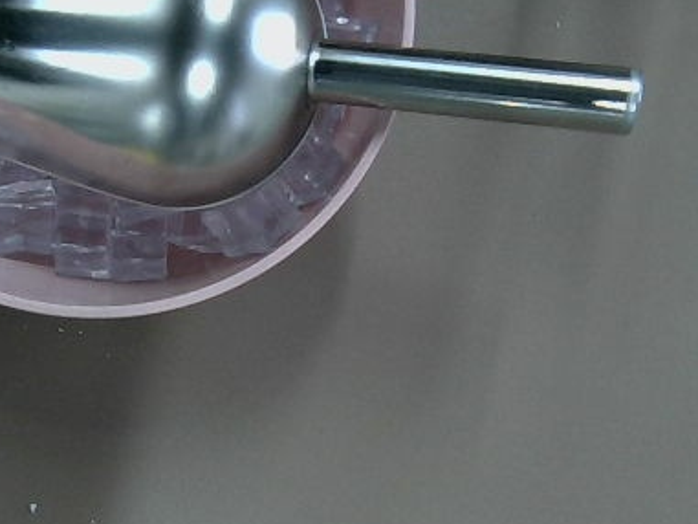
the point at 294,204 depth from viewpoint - 29.8 centimeters
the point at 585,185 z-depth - 38.3 centimeters
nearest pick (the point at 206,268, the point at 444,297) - the point at 206,268
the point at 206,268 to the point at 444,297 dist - 11.5 centimeters
